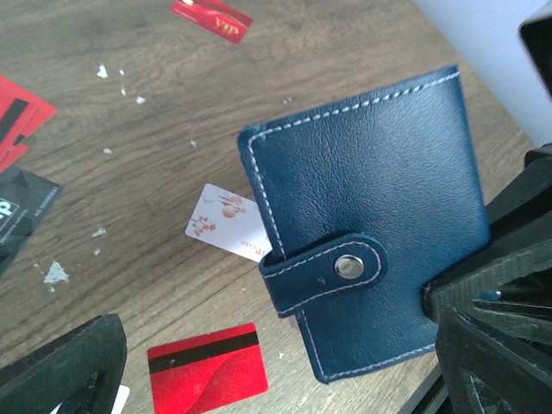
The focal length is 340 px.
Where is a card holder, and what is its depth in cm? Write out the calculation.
Location: (365, 180)
Edge pixels: (260, 263), (482, 197)
Apparent size = sqrt((482 - 260)^2 + (263 - 197)^2) = 232 px
Real size: about 8.0 cm
Depth = focal length * real size / apparent size = 340 * 8.0 / 232 = 11.7 cm
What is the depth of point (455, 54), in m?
0.530
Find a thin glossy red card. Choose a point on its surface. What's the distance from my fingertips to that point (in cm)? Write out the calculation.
Where the fingertips would meet: at (281, 333), depth: about 9.5 cm
Thin glossy red card: at (200, 374), depth: about 25.6 cm
Forward = object depth - fingertip depth = 25.6 - 9.5 = 16.1 cm
Right of the fingertips: about -6.1 cm
Down from the fingertips: about 9.1 cm
Straight-line distance = sqrt(forward^2 + right^2 + down^2) = sqrt(16.1^2 + (-6.1)^2 + 9.1^2) = 19.5 cm
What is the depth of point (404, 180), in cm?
11.0
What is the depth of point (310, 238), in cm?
11.6
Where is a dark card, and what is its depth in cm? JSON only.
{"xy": [28, 194], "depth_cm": 26.3}
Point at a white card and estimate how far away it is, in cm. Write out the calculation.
Location: (227, 222)
Edge pixels: (224, 249), (245, 198)
Apparent size = sqrt((245 - 224)^2 + (249 - 198)^2) = 55 px
Real size: about 5.2 cm
Depth = focal length * real size / apparent size = 340 * 5.2 / 55 = 32.1 cm
